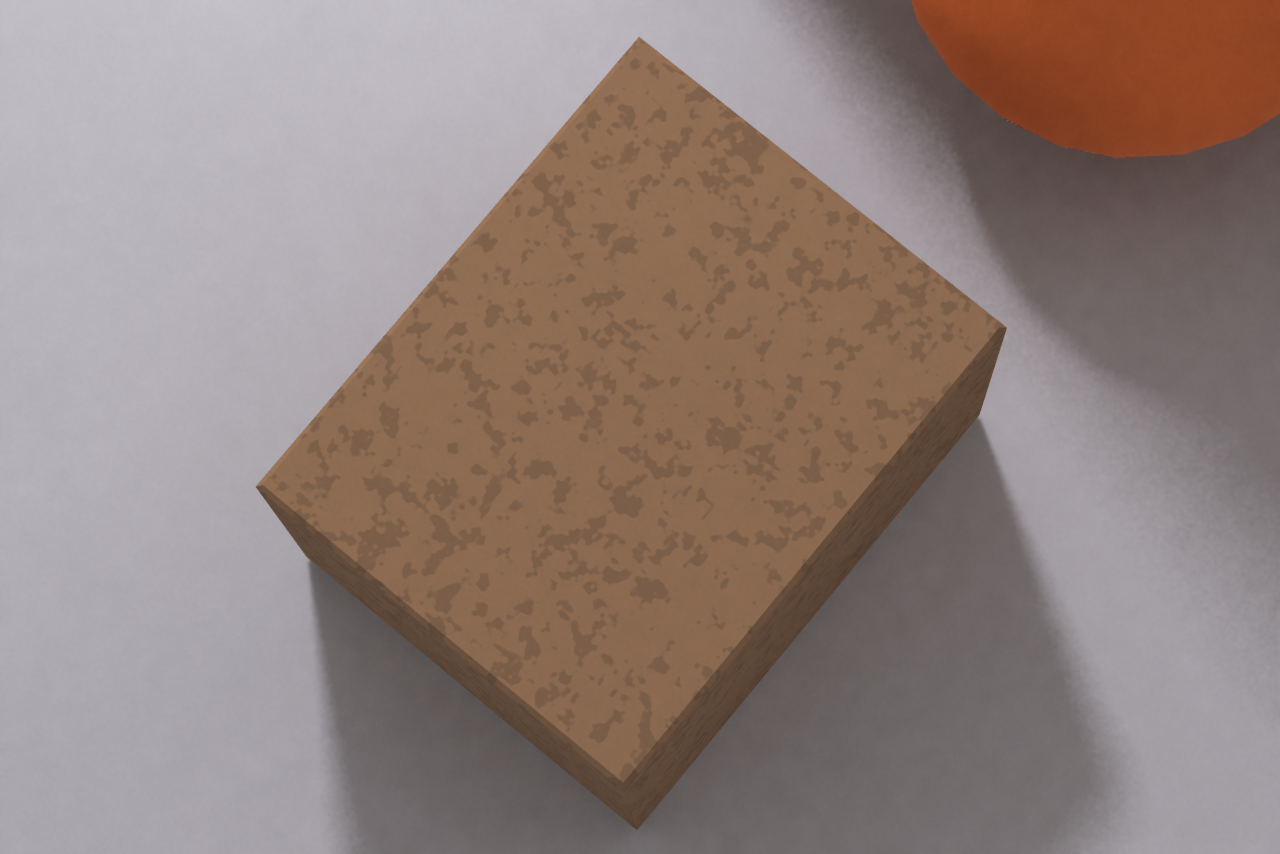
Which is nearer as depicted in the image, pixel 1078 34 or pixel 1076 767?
pixel 1078 34

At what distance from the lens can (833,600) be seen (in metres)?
0.616

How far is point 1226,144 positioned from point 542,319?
134 mm

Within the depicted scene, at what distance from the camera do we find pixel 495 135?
0.632 meters

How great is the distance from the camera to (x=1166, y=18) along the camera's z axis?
1.865ft

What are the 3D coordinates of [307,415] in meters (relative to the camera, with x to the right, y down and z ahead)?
(-0.053, -0.002, 0.624)

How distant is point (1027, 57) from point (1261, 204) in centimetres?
6.7

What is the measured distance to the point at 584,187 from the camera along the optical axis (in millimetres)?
560

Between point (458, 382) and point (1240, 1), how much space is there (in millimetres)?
127

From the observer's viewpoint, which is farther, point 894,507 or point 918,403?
point 894,507

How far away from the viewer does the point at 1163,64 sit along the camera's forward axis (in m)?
0.573

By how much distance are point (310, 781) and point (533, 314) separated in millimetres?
99

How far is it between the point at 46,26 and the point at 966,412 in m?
0.165

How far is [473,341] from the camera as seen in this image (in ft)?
1.824

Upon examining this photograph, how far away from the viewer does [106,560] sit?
620 mm

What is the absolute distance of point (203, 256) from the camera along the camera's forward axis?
629 millimetres

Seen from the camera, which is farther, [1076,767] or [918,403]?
[1076,767]

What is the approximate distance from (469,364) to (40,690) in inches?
4.20

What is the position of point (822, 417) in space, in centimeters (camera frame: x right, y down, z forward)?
(2.6, -0.1, 55.3)

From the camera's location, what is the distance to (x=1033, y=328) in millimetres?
623

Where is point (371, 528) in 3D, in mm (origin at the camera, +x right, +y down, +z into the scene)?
(-38, 14, 551)
